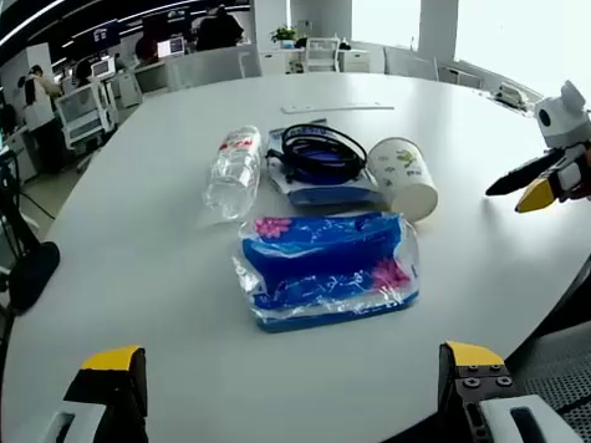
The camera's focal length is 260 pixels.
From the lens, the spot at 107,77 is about 225.5 centimetres away.
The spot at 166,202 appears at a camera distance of 30.1 centimetres.
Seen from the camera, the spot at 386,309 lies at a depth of 18.3 centimetres.
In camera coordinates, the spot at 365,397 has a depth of 13.5 centimetres.
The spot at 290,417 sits 12.7 centimetres from the camera.
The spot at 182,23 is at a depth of 230.0 centimetres.
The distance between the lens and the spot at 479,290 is 19.1 centimetres.
